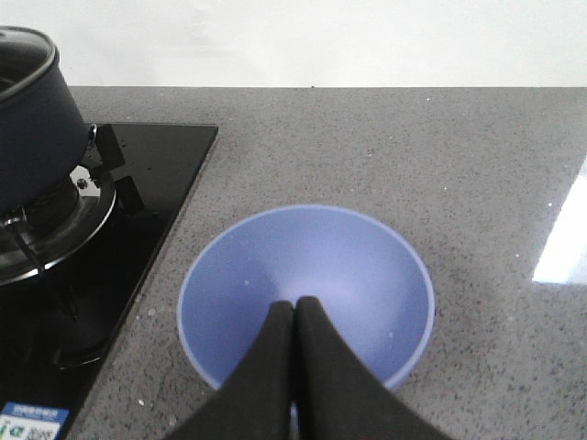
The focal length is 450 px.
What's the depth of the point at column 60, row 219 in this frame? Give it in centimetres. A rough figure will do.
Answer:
41 cm
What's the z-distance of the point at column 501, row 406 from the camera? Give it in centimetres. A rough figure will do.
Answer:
28 cm
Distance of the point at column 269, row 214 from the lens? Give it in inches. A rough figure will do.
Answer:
12 in
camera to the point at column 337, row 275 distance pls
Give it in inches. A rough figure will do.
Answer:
13 in
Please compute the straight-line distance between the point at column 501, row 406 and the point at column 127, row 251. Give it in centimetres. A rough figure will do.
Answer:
31 cm
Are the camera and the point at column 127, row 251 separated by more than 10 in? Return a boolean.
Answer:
true
